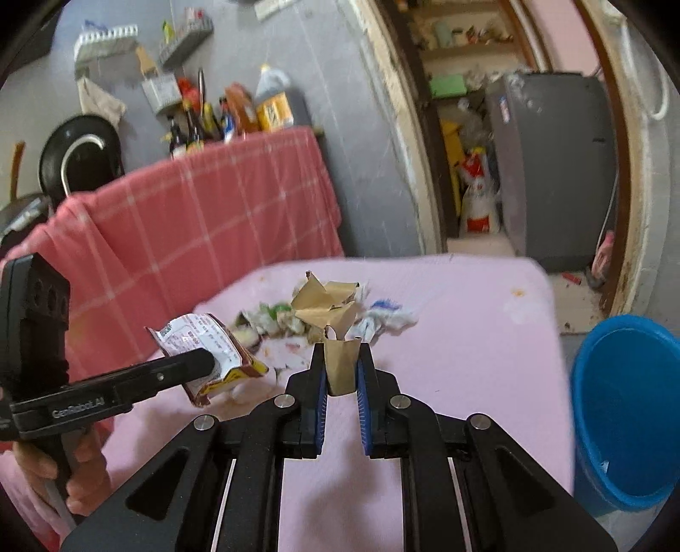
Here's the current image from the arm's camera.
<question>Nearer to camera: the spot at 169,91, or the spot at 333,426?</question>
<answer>The spot at 333,426 is closest.</answer>
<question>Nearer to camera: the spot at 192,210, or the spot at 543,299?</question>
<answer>The spot at 543,299 is closest.</answer>
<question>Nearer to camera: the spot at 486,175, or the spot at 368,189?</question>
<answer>The spot at 368,189 is closest.</answer>
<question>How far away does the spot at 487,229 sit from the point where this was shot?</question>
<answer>Somewhere near 1.359 m.</answer>
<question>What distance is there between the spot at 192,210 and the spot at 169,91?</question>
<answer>0.738 m or so.</answer>
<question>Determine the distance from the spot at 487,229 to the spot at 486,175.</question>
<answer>~0.323 m</answer>
